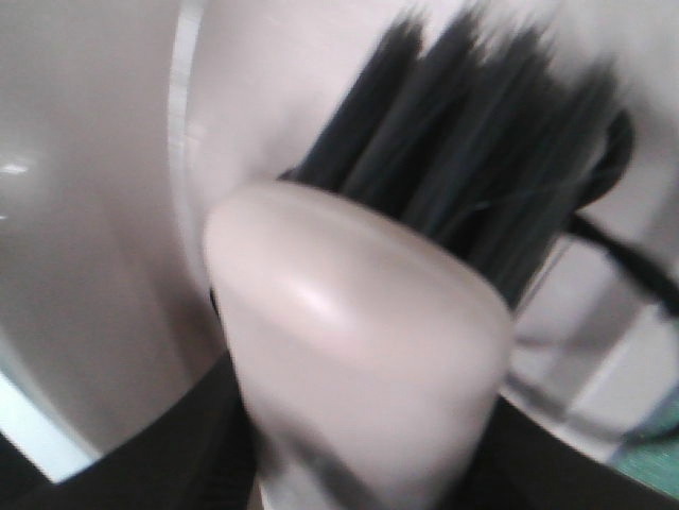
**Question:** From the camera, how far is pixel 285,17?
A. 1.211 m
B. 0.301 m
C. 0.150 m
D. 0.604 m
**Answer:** C

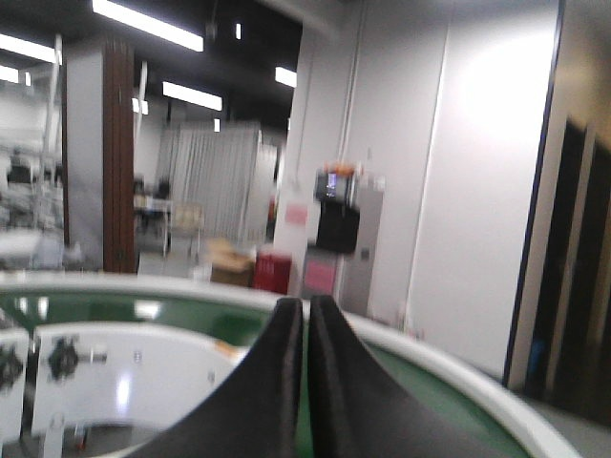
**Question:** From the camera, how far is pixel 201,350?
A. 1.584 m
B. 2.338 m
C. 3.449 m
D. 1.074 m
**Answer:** D

